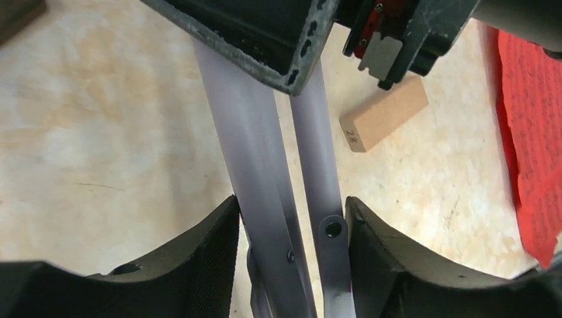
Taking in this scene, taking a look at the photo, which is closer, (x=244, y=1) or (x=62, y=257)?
(x=244, y=1)

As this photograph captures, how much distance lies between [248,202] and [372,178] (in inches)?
6.40

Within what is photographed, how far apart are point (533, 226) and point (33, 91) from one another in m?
0.467

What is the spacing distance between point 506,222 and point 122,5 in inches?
15.38

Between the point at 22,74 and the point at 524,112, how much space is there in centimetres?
42.8

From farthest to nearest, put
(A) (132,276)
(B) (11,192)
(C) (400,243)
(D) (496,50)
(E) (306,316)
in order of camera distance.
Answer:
(D) (496,50), (B) (11,192), (E) (306,316), (C) (400,243), (A) (132,276)

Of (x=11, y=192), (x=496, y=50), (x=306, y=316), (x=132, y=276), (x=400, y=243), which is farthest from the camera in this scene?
(x=496, y=50)

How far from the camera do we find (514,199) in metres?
0.350

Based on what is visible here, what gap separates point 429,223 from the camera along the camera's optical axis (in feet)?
0.925

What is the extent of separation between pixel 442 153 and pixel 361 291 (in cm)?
21.7

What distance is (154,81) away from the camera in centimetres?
17.2

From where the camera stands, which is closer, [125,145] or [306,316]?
[306,316]

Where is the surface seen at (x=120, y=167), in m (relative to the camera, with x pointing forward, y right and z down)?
(0.166, -0.078, 0.004)

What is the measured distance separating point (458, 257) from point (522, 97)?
0.190 meters

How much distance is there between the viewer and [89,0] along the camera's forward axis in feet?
0.516

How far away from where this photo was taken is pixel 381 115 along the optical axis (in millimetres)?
230

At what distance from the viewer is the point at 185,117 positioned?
180mm

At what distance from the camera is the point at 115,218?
16.5 cm

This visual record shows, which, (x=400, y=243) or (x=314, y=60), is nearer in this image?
(x=314, y=60)

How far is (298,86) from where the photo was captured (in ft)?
0.224

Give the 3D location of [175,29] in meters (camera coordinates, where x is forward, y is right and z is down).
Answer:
(0.176, -0.054, -0.067)

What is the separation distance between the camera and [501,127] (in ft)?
1.089

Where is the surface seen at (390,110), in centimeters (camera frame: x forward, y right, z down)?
(23.4, 7.8, -3.4)
